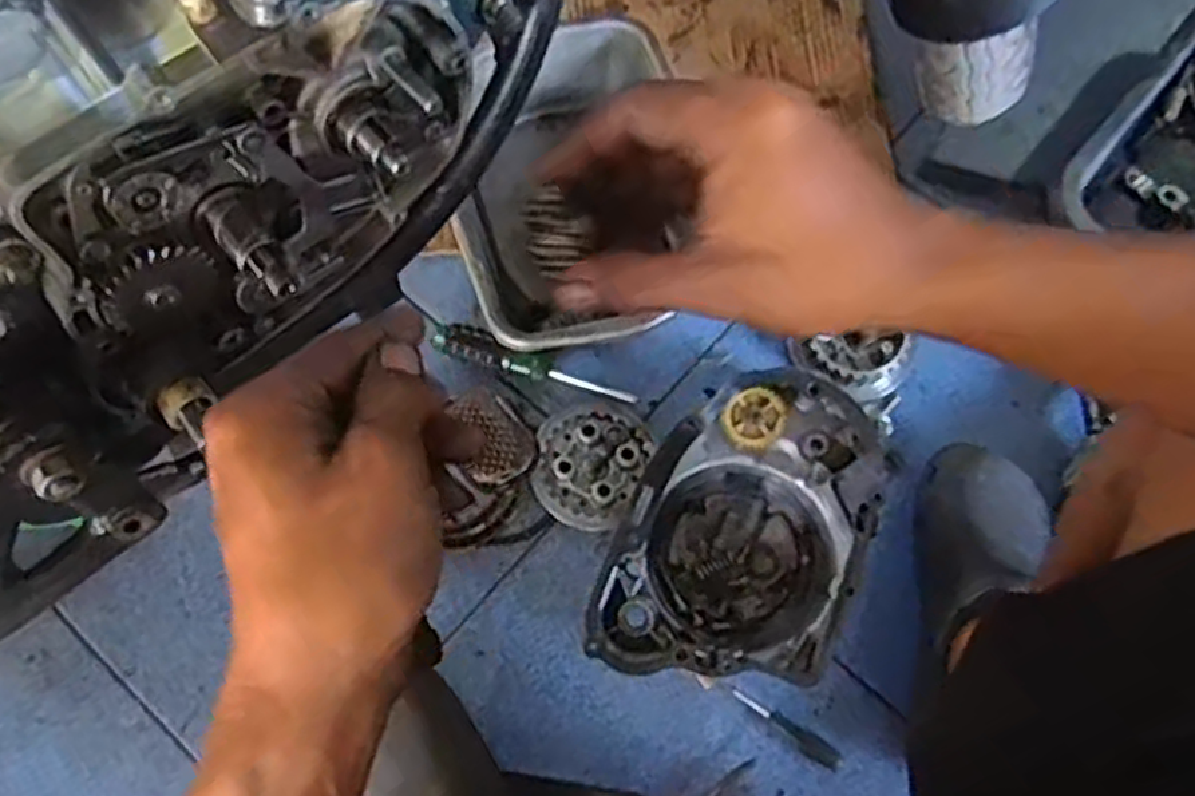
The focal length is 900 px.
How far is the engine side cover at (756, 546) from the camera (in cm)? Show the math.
Endpoints: (804, 370), (690, 672)
Actual span: about 25.1 cm
Span in pixels = sqrt((804 - 690)^2 + (672 - 370)^2) = 323 px
Depth = focal length * actual span / span in pixels = 900 * 25.1 / 323 = 69.9 cm
